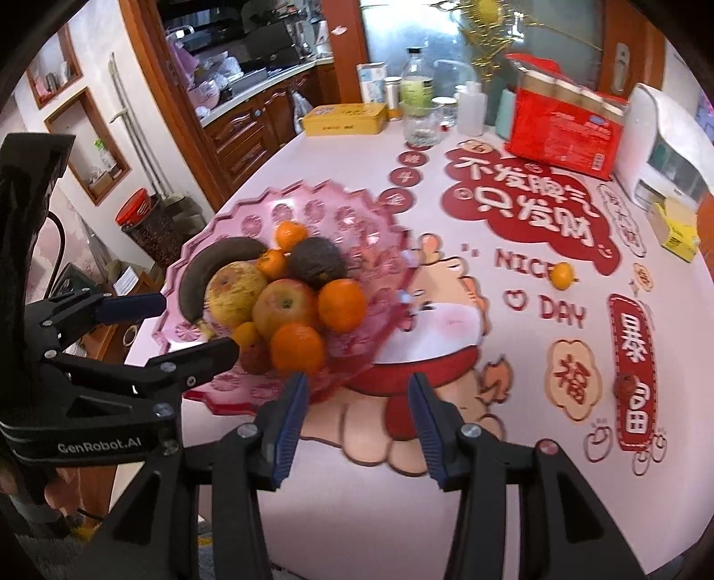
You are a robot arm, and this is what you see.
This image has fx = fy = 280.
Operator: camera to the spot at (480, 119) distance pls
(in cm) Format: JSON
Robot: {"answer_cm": 44.7}
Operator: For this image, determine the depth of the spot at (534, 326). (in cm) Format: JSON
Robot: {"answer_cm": 25.0}
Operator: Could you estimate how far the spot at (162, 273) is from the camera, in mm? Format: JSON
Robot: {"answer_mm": 1176}
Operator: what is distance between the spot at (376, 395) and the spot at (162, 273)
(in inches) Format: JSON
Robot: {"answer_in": 56.6}
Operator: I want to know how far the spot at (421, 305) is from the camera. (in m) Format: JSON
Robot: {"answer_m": 0.282}
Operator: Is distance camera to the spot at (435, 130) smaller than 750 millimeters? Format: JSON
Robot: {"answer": true}
